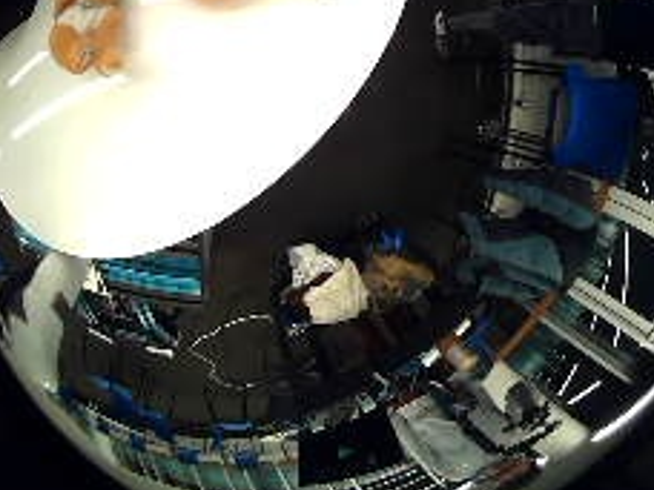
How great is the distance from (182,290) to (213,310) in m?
1.109

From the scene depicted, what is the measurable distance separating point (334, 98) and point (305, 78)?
4.6cm

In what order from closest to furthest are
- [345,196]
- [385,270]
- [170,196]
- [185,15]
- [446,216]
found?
[185,15], [170,196], [385,270], [345,196], [446,216]

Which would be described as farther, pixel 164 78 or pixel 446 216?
pixel 446 216

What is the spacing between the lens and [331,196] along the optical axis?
1.139 metres

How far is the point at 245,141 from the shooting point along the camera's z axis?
0.231 metres

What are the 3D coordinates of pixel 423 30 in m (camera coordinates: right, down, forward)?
(0.553, -1.143, 0.701)

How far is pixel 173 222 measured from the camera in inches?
10.45

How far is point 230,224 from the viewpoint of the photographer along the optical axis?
1043 mm

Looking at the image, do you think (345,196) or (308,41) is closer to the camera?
(308,41)

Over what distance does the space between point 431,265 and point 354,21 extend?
104.8cm

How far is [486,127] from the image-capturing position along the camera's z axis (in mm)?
1300

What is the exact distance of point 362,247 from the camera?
1.187m

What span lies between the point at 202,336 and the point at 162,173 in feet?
5.390

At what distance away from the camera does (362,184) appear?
3.842ft

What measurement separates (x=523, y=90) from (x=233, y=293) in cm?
289.5

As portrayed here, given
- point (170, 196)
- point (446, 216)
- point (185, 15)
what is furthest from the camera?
point (446, 216)

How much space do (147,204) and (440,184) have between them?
1657 mm

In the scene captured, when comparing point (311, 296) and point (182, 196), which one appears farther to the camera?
point (311, 296)

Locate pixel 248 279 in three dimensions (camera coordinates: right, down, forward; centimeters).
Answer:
(-46.2, 22.3, 129.3)

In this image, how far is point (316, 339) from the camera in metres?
1.428

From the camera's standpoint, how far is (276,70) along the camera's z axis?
0.186m

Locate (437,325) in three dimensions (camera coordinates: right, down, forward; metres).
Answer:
(0.392, 0.325, 0.761)
